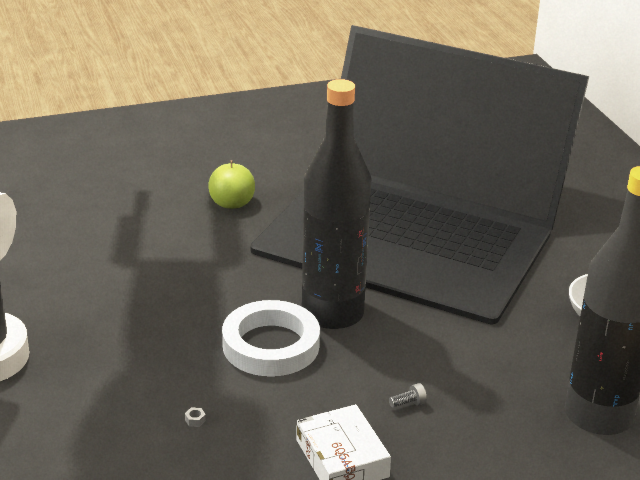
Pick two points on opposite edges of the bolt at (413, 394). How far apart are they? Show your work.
Real span ≈ 3.7 cm
Edges: (392, 396), (426, 393)
Span in the image = √((426 − 392)² + (396 − 393)²) = 34 px
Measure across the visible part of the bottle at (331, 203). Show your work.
Real span ≈ 7.3 cm
Edges: (304, 203), (369, 204)
Span in the image = √((369 − 304)² + (204 − 203)²) = 65 px
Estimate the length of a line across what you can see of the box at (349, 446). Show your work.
Real span ≈ 7.6 cm
Edges: (307, 457), (379, 439)
Span in the image = √((379 − 307)² + (457 − 439)²) = 74 px
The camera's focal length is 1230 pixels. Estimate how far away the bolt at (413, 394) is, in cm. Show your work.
Distance from the camera = focal length × real span ÷ span in the image = 1230 × 3.7 ÷ 34 = 133.9 cm
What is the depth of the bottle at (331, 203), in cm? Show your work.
Distance from the camera = focal length × real span ÷ span in the image = 1230 × 7.3 ÷ 65 = 138.1 cm
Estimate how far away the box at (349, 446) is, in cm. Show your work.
Distance from the camera = focal length × real span ÷ span in the image = 1230 × 7.6 ÷ 74 = 126.3 cm
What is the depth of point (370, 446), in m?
1.255
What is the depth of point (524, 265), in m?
1.566
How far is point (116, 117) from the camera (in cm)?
189.9
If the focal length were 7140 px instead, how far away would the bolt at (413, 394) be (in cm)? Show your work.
Distance from the camera = focal length × real span ÷ span in the image = 7140 × 3.7 ÷ 34 = 777.0 cm
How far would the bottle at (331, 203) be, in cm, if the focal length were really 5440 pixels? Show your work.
Distance from the camera = focal length × real span ÷ span in the image = 5440 × 7.3 ÷ 65 = 611.0 cm
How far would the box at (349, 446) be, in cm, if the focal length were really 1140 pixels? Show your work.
Distance from the camera = focal length × real span ÷ span in the image = 1140 × 7.6 ÷ 74 = 117.1 cm
